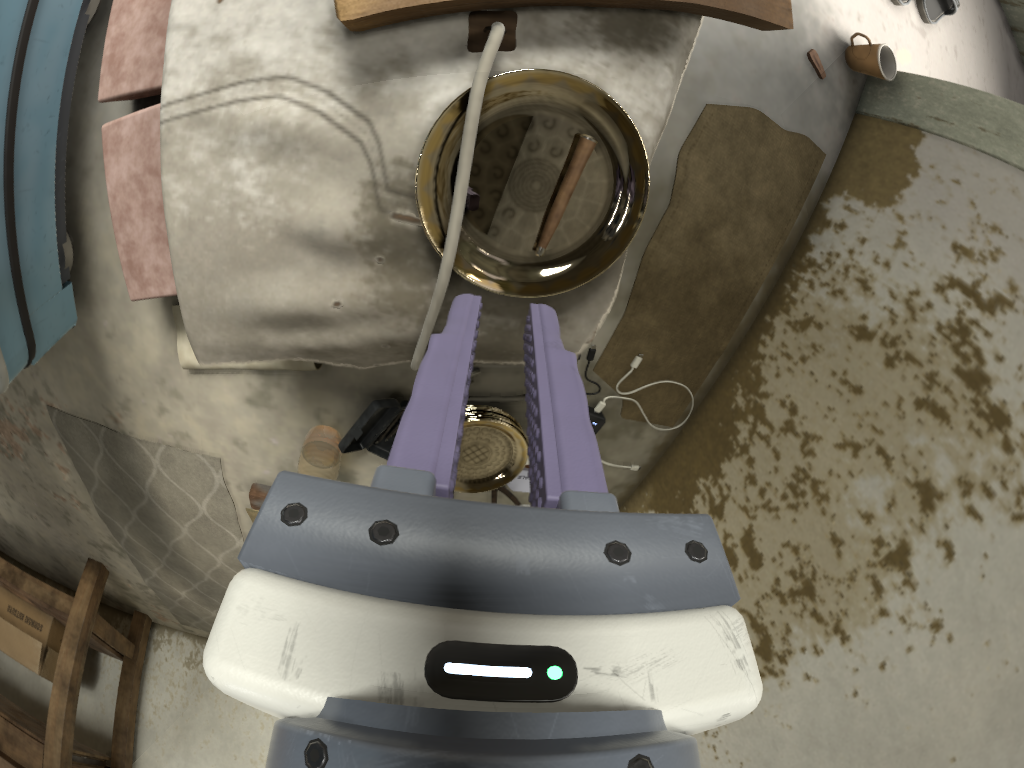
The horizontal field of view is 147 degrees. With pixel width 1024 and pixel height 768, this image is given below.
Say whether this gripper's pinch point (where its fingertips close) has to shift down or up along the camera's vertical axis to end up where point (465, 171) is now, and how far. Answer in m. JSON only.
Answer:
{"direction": "up", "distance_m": 0.103}

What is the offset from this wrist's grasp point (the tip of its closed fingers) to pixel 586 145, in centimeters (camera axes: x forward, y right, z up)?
(6.4, 5.3, 13.1)

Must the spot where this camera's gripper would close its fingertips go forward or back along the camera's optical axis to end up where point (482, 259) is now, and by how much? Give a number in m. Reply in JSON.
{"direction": "forward", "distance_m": 0.109}

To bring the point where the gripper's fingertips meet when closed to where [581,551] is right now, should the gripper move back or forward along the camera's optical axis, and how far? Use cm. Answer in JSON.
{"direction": "back", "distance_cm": 10.8}

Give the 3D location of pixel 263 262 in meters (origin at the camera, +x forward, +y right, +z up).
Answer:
(0.255, -0.191, 0.093)

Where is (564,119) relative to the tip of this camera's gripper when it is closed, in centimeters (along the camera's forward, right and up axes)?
(6.0, 3.9, 15.0)

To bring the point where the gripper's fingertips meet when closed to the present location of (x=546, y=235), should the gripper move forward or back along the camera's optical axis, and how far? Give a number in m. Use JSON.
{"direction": "forward", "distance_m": 0.103}

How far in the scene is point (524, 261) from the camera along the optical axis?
11.27 inches

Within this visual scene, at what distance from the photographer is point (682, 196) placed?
453 mm

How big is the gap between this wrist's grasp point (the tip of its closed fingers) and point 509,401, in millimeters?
438

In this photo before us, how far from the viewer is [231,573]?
0.793 m

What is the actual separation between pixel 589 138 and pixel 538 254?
0.301 ft

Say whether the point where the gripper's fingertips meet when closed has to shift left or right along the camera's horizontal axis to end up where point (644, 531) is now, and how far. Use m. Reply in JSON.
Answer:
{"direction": "right", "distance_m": 0.026}

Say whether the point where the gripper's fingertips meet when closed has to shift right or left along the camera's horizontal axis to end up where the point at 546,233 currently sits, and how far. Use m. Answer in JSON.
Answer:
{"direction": "right", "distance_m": 0.028}

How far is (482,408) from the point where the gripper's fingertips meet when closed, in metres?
0.415

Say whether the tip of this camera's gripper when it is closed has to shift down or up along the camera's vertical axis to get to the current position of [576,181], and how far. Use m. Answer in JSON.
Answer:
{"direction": "up", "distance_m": 0.110}

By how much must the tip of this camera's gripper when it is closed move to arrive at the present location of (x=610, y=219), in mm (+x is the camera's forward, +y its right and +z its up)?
(109, 77, 95)

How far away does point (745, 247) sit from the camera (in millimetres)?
514
